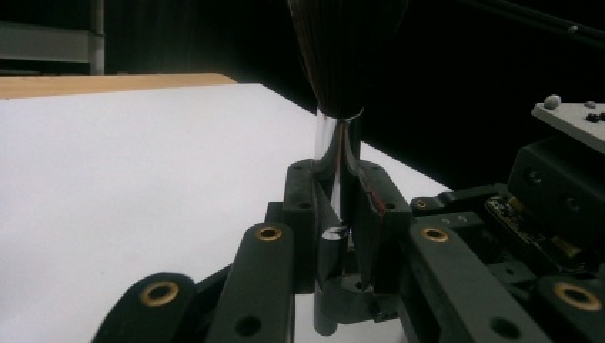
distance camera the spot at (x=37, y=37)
about 1310 mm
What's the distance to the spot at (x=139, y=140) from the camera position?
about 323 mm
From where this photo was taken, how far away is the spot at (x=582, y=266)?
about 133 mm
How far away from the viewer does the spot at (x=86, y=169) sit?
about 262 mm
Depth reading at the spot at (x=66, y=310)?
about 168 mm
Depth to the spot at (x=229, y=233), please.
about 259 mm
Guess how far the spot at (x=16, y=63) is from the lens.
about 1481 mm
